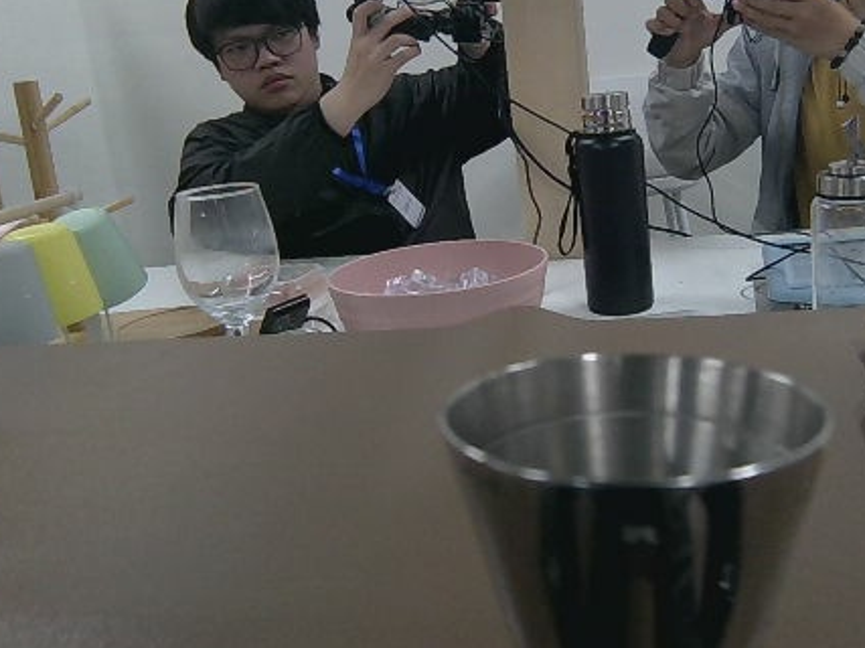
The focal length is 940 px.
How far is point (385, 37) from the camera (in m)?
1.269
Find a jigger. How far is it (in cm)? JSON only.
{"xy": [637, 484], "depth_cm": 13.9}
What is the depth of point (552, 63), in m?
1.175
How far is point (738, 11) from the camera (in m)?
1.221
